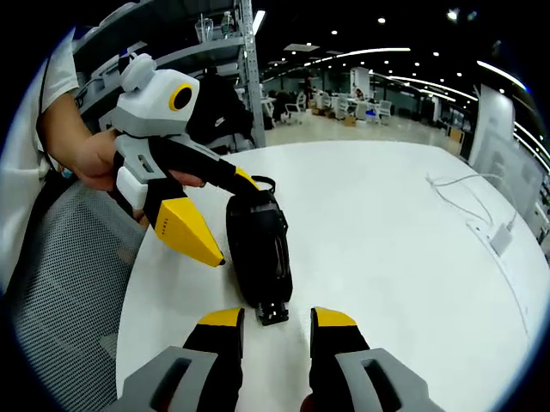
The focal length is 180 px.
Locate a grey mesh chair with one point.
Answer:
(78, 258)

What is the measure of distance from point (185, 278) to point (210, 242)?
0.120 metres

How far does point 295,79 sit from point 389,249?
5.489 metres

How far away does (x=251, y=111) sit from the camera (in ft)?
2.746

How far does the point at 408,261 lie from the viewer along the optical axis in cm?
17.7

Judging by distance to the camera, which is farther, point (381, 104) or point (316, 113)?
point (316, 113)

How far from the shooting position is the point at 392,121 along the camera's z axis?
3.521m

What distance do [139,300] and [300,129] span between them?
344.6cm

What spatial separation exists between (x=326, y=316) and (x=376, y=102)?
191.32 inches

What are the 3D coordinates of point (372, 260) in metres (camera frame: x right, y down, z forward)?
(0.110, 0.049, 0.186)

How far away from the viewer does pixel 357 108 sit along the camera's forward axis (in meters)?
3.100

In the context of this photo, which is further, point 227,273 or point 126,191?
point 227,273

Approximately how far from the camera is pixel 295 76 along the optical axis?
3.966 metres

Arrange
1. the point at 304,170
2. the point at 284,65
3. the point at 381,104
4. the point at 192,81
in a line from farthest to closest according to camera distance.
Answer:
the point at 284,65
the point at 381,104
the point at 304,170
the point at 192,81

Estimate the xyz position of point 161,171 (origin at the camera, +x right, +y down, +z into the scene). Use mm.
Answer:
(-81, -32, 105)

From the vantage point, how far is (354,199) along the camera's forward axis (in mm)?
272

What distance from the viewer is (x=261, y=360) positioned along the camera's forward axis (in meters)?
0.117

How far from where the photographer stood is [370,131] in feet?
9.586
